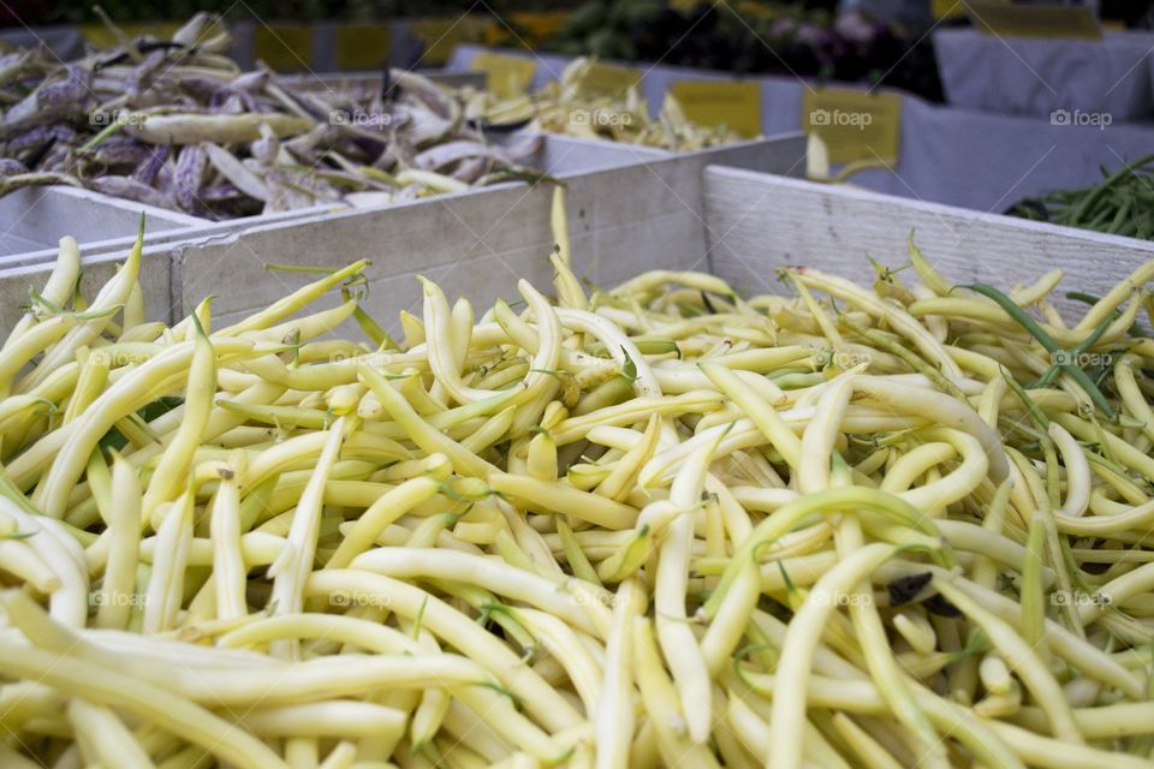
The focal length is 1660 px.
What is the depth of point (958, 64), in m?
2.161
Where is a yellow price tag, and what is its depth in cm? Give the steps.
Pixel: (854, 123)
Edge pixels: (802, 106), (899, 137)
Size in the image = sqrt((899 - 802)^2 + (137 - 106)^2) = 102 px
True size: about 13.0 cm
Distance from the camera = focal length * true size / size in the image = 1660 * 13.0 / 102 = 211.6 cm
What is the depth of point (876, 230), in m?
1.592
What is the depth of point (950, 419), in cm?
120.1
